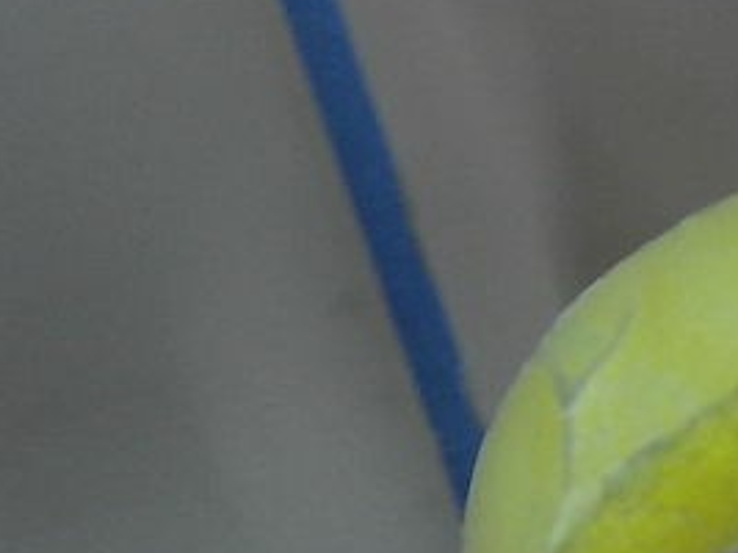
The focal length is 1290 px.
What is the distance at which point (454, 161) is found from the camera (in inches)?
9.15

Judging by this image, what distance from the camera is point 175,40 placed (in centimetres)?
23.4

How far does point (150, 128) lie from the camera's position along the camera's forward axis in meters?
0.238

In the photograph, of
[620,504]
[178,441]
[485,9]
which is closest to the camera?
[620,504]

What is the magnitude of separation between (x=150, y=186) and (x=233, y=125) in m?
0.019

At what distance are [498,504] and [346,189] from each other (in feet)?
0.314

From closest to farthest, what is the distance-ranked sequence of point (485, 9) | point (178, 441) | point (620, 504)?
1. point (620, 504)
2. point (485, 9)
3. point (178, 441)

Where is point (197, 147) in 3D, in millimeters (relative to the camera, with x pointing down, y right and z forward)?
(-24, -31, 237)

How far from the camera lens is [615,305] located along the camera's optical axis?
15.6 cm

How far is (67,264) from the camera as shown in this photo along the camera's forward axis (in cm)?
24.4

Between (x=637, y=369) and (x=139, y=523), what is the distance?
14.3 cm

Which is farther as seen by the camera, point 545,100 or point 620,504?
point 545,100

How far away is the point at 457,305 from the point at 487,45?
48mm

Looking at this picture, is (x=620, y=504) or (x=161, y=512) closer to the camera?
(x=620, y=504)

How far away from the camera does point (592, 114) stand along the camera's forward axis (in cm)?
22.8

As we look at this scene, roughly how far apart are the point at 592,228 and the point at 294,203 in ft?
0.180

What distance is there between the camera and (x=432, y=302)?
23.8 cm

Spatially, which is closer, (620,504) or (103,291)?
(620,504)

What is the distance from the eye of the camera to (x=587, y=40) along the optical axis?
226 millimetres

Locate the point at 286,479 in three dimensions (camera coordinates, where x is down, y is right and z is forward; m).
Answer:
(0.039, -0.016, 0.247)

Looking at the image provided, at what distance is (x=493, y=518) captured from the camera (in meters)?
0.152

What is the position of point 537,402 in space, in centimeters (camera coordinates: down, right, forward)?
(1.5, 2.0, 15.3)
